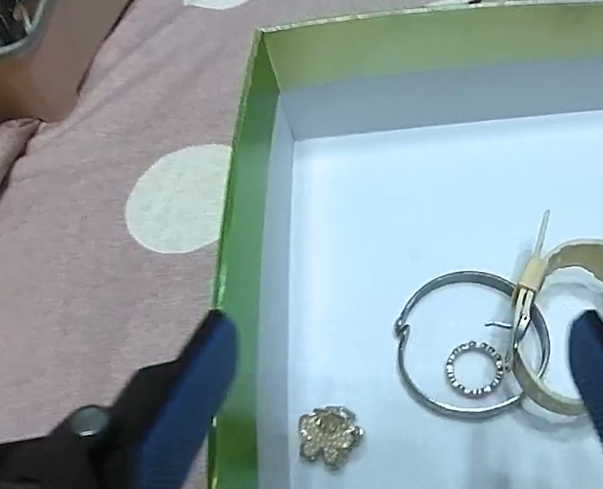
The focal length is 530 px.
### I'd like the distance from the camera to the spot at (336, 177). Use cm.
25.2 centimetres

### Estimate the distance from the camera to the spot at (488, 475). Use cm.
16.9 centimetres

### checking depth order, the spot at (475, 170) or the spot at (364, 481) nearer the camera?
The spot at (364, 481)

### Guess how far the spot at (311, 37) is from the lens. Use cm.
21.2 centimetres

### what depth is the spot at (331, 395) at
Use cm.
19.8 centimetres

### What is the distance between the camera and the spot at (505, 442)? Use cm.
17.3 centimetres

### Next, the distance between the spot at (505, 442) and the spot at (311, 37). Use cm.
18.0 centimetres

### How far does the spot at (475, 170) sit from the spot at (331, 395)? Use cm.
12.3 centimetres

